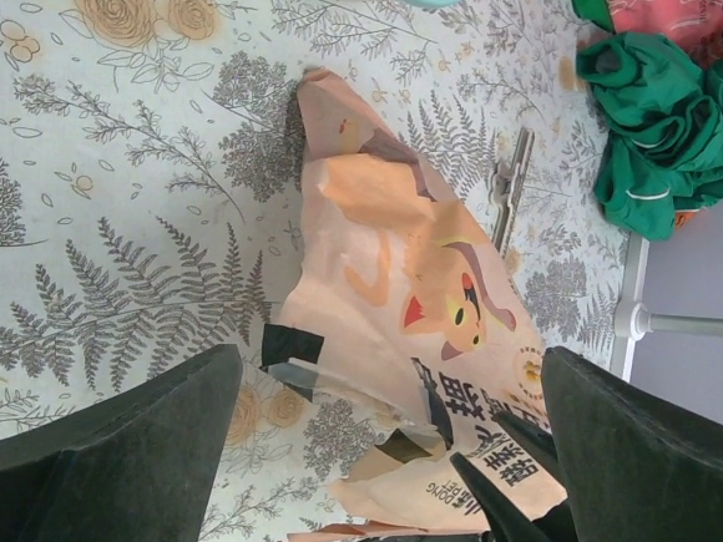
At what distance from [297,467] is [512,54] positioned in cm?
43.7

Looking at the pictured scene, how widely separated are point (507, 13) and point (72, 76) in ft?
1.358

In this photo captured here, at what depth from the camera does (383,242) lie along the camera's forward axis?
29.1 cm

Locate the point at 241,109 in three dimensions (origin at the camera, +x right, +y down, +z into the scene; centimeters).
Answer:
(-7.3, -9.9, 33.6)

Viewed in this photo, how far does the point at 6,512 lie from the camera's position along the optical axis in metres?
0.063

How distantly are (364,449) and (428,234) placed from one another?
18.1 centimetres

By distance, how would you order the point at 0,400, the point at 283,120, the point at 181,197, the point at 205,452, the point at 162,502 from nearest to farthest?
the point at 162,502, the point at 205,452, the point at 0,400, the point at 181,197, the point at 283,120

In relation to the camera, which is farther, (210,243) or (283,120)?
(283,120)

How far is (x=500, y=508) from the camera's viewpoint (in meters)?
0.204

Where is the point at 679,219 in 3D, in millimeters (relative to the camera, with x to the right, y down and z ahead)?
(487, -79, 785)

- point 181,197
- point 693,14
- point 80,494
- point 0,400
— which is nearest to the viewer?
point 80,494

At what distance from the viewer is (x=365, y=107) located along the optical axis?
0.363m

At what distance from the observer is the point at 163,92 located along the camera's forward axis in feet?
0.998

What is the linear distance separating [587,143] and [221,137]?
49.8 centimetres

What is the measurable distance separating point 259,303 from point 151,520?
0.256 metres

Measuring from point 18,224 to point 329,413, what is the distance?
22.9 cm

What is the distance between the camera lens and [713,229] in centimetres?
76.1

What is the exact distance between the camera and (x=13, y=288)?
0.857 ft

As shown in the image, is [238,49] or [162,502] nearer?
[162,502]

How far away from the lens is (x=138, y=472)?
9.3 cm

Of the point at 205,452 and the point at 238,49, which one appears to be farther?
the point at 238,49

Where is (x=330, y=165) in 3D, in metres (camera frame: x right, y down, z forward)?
(-0.017, -0.061, 0.316)

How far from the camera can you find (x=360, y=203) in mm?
320
